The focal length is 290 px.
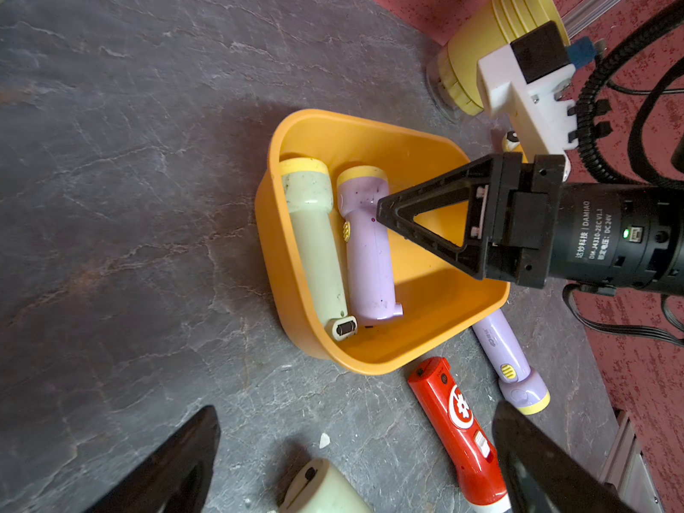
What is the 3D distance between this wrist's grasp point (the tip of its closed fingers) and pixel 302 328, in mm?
72

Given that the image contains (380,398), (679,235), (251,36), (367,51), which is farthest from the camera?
(367,51)

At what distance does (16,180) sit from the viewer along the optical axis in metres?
0.15

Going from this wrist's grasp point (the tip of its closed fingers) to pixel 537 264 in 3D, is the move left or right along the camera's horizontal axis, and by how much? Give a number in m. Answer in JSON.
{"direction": "right", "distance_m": 0.097}

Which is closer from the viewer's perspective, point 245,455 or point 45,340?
point 45,340

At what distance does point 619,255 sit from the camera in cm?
14.7

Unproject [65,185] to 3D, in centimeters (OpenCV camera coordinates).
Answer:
(-14.9, -3.6, 16.3)

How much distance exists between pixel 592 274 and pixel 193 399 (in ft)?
0.78

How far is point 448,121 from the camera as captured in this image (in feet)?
1.47

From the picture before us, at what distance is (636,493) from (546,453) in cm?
69.8

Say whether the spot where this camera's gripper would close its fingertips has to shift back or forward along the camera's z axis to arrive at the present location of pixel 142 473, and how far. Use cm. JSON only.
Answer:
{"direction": "back", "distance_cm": 2.5}

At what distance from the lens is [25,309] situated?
142 millimetres

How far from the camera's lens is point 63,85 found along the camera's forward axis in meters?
0.17

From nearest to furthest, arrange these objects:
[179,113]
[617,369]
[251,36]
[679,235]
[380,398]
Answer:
[679,235] < [179,113] < [380,398] < [251,36] < [617,369]

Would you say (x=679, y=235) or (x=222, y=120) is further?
(x=222, y=120)

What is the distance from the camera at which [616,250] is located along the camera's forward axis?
0.482ft

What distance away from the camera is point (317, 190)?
0.651 feet

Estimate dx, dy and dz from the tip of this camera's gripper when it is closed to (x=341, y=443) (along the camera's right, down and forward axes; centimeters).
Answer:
(-0.5, 7.7, 11.4)

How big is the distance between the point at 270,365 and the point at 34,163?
0.542 feet

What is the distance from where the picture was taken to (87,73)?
0.18 meters

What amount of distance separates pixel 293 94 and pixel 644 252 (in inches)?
11.09

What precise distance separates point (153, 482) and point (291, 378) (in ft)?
0.45

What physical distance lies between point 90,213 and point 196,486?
0.15 metres

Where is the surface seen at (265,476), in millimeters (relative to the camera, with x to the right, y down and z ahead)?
(-46, 124, 178)

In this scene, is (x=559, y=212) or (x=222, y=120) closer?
(x=559, y=212)

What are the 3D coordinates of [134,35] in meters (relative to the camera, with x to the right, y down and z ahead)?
(-0.143, -0.144, 0.206)

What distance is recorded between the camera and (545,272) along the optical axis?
14.3cm
